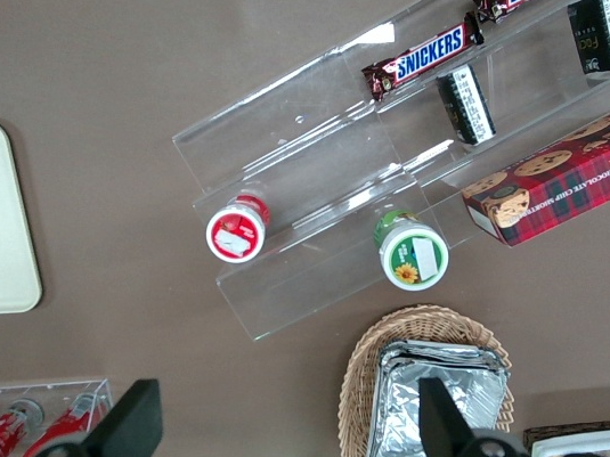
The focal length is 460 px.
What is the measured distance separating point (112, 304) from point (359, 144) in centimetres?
39.1

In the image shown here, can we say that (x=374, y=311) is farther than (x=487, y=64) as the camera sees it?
Yes

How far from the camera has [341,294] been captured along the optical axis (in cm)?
50.1

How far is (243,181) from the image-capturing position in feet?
1.844

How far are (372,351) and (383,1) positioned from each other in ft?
1.412

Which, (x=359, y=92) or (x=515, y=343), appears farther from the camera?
(x=515, y=343)

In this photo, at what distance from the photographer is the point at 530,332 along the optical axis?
0.614 m

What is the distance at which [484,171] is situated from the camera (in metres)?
0.555

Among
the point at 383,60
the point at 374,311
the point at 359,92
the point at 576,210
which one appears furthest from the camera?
the point at 374,311

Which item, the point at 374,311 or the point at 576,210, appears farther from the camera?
the point at 374,311

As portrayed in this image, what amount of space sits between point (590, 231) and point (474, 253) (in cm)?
14.9

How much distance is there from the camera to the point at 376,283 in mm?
542

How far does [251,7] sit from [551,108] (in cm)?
37.2

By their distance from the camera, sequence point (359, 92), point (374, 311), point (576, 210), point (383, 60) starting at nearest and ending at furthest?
point (576, 210) → point (383, 60) → point (359, 92) → point (374, 311)

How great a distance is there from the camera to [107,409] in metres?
0.671

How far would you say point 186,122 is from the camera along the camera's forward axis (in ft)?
1.818

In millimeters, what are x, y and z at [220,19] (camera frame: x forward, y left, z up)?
(527, 97, 241)

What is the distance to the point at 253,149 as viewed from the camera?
0.555 m

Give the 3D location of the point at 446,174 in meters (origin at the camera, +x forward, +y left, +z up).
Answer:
(0.546, -0.173, 0.066)

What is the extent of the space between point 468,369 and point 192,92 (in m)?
0.469

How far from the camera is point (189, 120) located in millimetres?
553

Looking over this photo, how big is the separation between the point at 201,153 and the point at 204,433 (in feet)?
1.327

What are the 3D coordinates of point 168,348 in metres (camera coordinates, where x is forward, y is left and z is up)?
(0.635, 0.188, -0.165)
